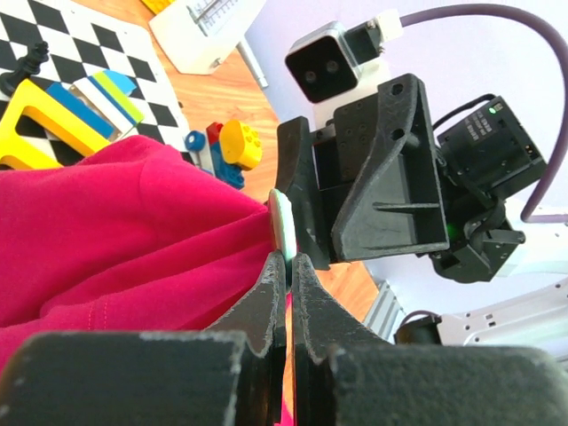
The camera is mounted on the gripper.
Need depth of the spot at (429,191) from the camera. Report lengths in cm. It's 20.7 cm away.
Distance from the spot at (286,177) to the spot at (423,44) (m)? Around 0.645 m, point to point.
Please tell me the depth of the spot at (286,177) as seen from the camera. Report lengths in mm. The spot at (286,177) sits about 229 mm away.
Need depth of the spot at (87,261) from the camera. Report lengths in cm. That's 21.5 cm.
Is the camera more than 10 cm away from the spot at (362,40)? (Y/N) Y.
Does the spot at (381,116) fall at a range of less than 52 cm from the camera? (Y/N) Y.
